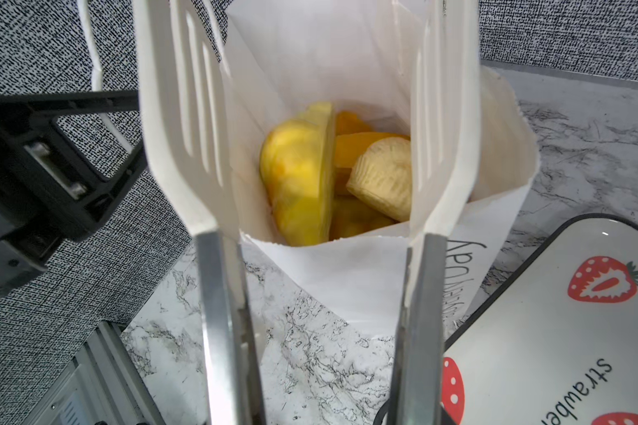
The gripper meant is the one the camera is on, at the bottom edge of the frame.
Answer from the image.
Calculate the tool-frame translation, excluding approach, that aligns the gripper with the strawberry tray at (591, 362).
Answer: To center the strawberry tray at (591, 362) on the tool axis, the gripper moves 9.5 inches right and 5.1 inches down.
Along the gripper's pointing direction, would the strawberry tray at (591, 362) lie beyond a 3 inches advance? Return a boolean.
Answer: True
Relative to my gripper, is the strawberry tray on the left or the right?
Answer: With respect to the fingers, the strawberry tray is located on the right.
